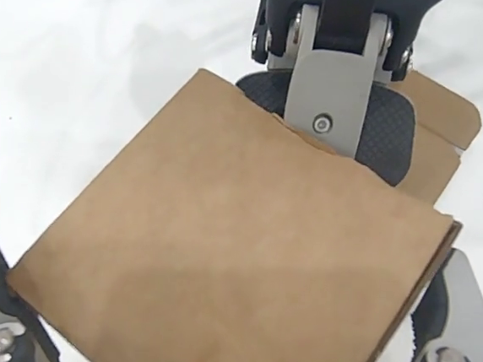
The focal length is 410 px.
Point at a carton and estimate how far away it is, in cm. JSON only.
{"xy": [241, 361], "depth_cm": 8.4}
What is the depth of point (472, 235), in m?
0.171
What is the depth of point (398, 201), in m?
0.095
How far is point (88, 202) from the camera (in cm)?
10.3
